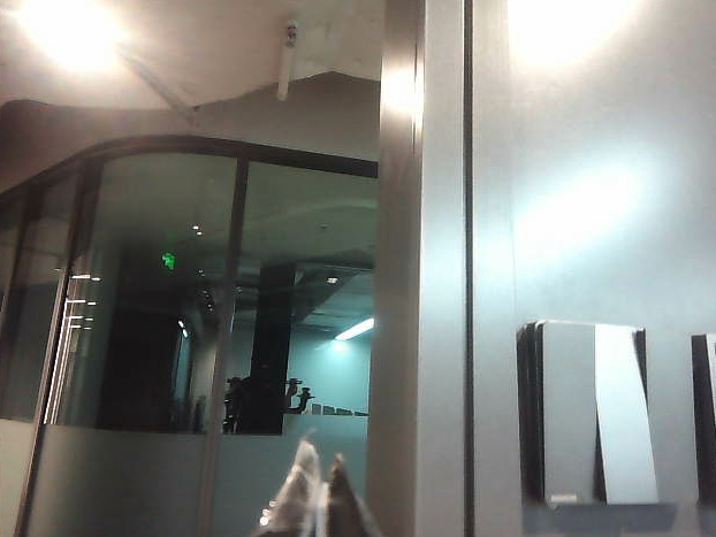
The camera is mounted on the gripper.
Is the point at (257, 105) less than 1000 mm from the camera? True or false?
false
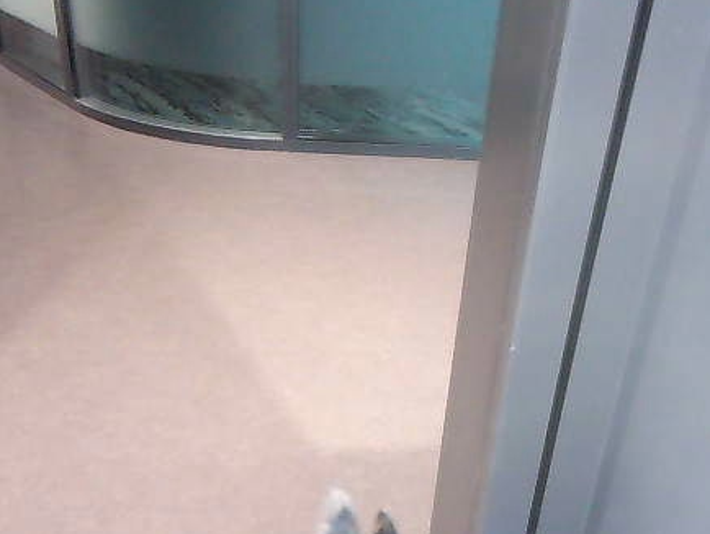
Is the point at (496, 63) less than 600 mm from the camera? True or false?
true
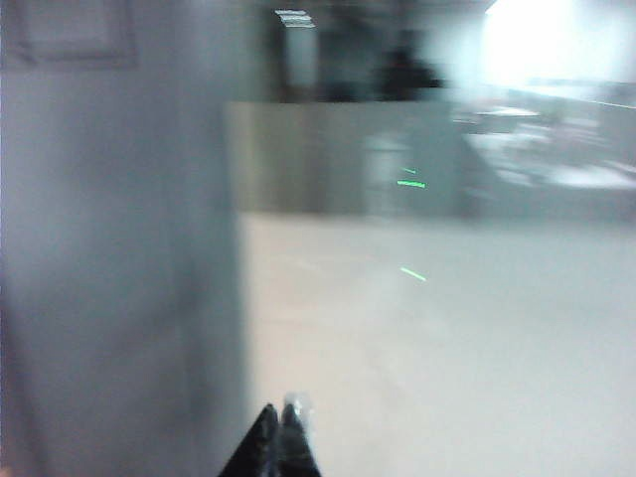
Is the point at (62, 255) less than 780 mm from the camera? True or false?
true
